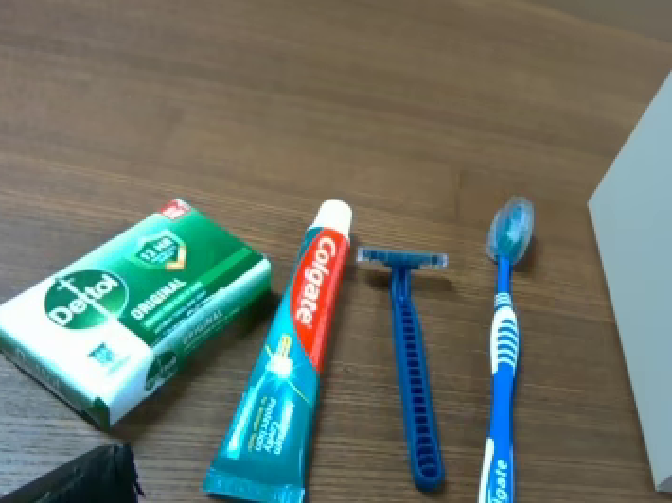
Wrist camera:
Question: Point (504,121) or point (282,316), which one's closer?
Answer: point (282,316)

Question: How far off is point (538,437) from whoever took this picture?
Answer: 0.256 meters

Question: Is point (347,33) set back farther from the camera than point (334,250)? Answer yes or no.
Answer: yes

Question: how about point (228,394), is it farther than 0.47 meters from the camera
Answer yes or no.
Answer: no

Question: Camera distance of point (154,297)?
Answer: 0.241 meters

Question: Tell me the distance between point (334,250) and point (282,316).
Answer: 0.042 meters

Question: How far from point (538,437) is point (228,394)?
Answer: 0.132 meters

